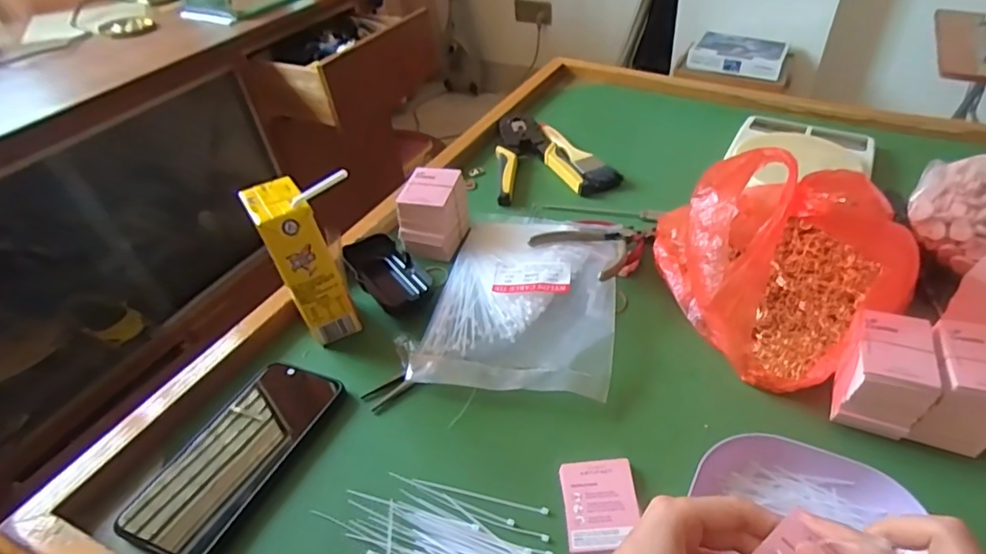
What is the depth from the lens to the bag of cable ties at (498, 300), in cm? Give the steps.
Edges: (408, 354), (613, 354)
Physical span across the view ≈ 19.0 cm
Span in the image = 613 - 408 = 205 px
Focal length ≈ 550 px
Depth = focal length × physical span / span in the image = 550 × 19.0 / 205 = 51.0 cm
